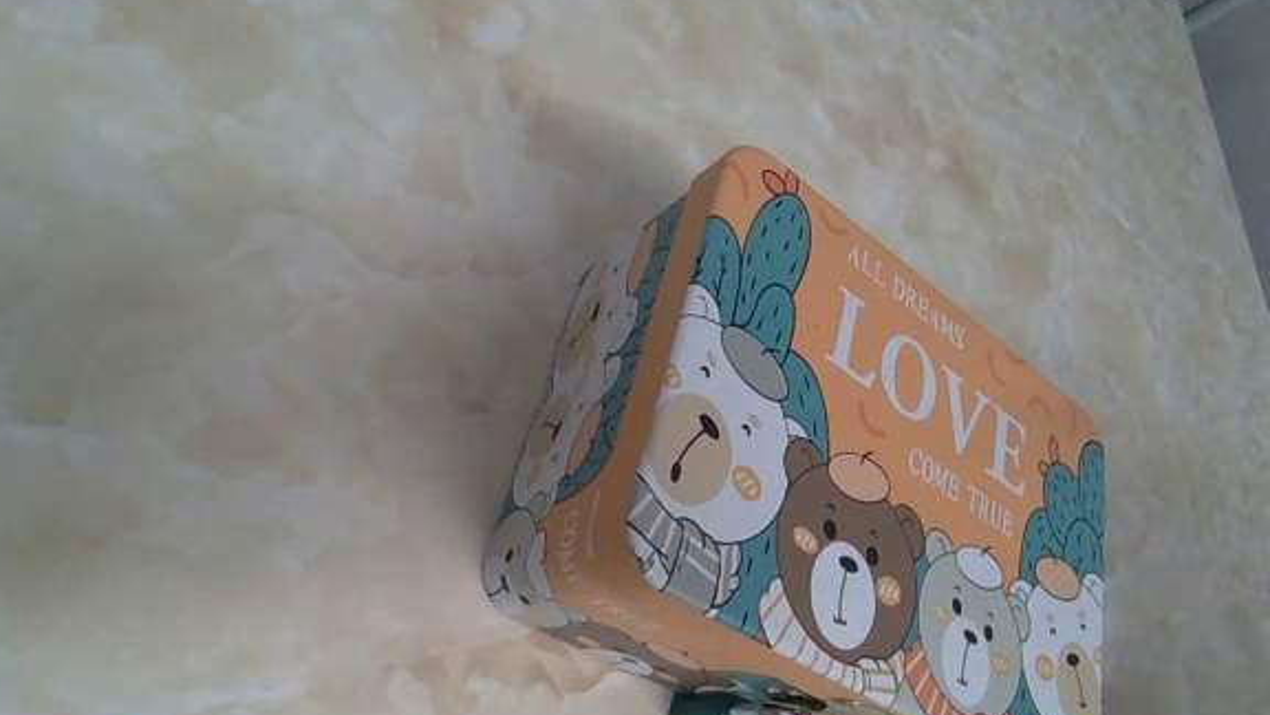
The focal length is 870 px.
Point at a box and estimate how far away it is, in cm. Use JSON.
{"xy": [797, 493], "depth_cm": 20.9}
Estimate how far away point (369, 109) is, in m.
0.26
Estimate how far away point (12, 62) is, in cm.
21.0
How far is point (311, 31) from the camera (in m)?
0.26
